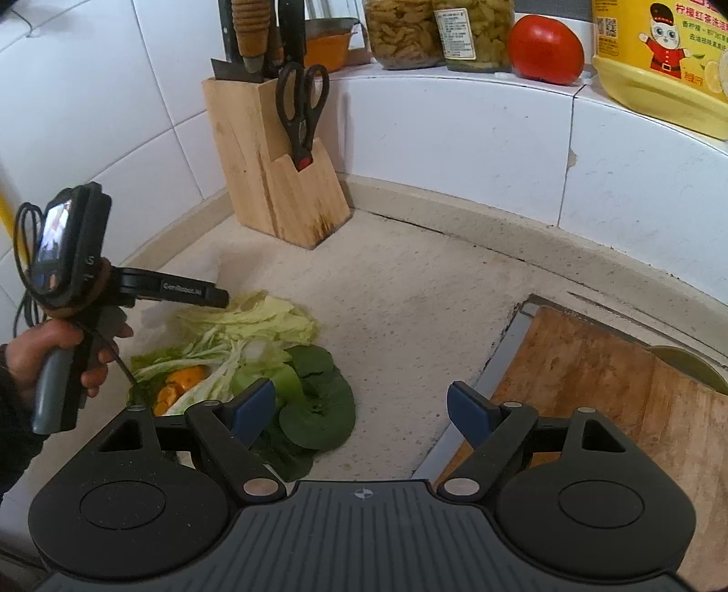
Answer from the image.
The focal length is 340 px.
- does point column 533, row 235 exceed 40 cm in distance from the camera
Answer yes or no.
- no
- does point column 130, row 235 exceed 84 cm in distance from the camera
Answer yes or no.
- no
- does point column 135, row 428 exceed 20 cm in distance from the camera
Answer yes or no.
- no
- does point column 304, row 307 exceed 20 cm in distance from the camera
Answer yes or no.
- yes
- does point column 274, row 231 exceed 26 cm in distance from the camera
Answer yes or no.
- yes
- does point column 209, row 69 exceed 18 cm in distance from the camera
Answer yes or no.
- yes
